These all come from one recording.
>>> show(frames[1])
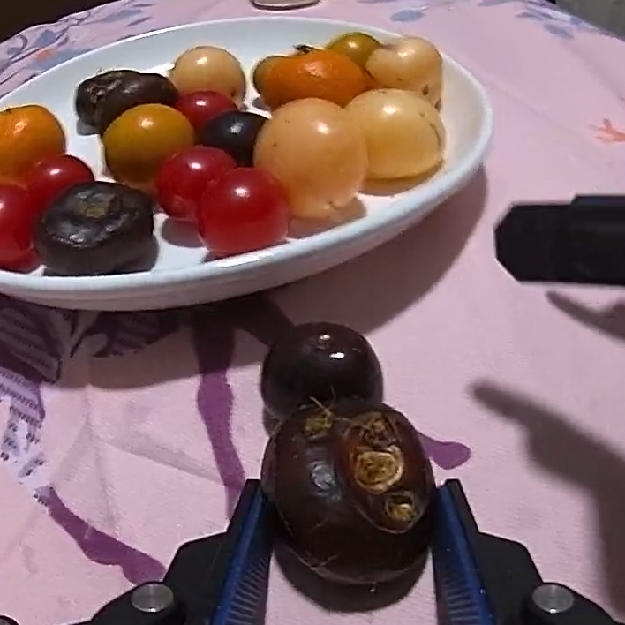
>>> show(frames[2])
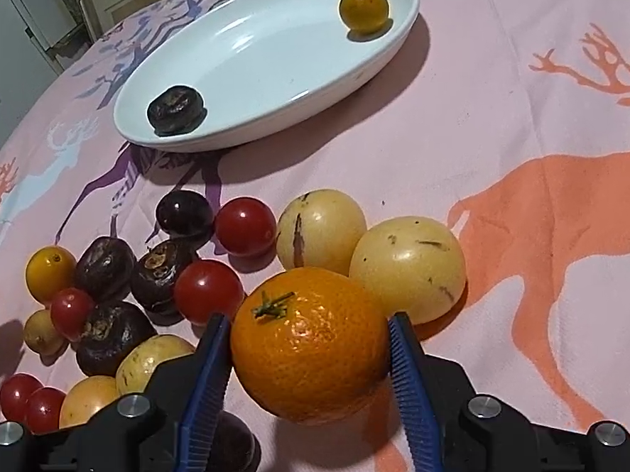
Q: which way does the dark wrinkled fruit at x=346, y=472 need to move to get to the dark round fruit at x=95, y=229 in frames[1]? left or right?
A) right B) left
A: B
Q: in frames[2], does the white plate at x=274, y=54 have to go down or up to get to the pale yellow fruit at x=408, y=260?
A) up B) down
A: B
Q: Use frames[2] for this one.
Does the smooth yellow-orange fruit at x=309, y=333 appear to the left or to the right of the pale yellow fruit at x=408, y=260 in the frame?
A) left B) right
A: A
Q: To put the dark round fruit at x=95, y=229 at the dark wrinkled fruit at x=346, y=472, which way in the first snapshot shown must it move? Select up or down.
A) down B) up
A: A
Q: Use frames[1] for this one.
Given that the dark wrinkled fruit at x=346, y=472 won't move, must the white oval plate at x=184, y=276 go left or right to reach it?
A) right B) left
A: A
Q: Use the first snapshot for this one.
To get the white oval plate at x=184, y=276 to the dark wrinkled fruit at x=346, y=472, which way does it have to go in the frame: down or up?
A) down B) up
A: A
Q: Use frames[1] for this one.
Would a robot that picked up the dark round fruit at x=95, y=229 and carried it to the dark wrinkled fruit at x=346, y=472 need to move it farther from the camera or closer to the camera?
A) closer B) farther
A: A
